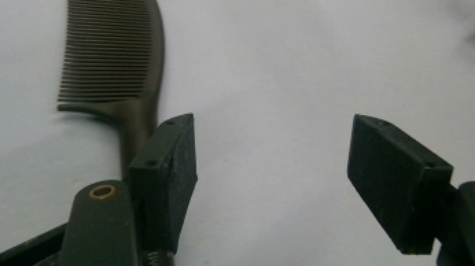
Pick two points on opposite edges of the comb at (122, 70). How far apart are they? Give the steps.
Physical size ≈ 4.9 cm
Edges: (64, 67), (161, 73)
Size in pixels = √((161 - 64)² + (73 - 67)²) = 97 px
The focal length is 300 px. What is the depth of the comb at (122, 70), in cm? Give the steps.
Distance = focal length × physical size / size in pixels = 300 × 4.9 / 97 = 15.2 cm
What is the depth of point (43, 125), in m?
0.139
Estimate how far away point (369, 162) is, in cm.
9.4
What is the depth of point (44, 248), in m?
0.065
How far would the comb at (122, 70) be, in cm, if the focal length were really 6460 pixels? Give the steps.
Distance = focal length × physical size / size in pixels = 6460 × 4.9 / 97 = 326.3 cm
